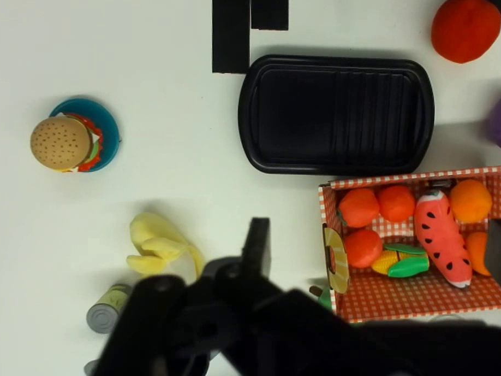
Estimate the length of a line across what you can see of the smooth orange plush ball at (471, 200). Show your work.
Physical size ≈ 5.3 cm
Edges: (450, 204), (491, 197)
Size in pixels = √((491 - 450)² + (204 - 197)²) = 42 px
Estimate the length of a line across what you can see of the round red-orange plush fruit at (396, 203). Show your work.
Physical size ≈ 4.6 cm
Edges: (380, 207), (414, 200)
Size in pixels = √((414 - 380)² + (207 - 200)²) = 35 px
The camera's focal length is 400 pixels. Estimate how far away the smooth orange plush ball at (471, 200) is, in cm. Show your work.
Distance from the camera = focal length × physical size / size in pixels = 400 × 5.3 / 42 = 50.5 cm
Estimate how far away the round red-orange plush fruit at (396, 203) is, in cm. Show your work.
Distance from the camera = focal length × physical size / size in pixels = 400 × 4.6 / 35 = 52.6 cm
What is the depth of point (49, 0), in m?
0.514
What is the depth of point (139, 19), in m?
0.521
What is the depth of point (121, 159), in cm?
55.5
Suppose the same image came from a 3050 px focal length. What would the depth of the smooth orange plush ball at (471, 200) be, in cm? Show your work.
Distance from the camera = focal length × physical size / size in pixels = 3050 × 5.3 / 42 = 384.9 cm
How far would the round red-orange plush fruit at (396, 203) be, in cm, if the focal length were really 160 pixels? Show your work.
Distance from the camera = focal length × physical size / size in pixels = 160 × 4.6 / 35 = 21.0 cm
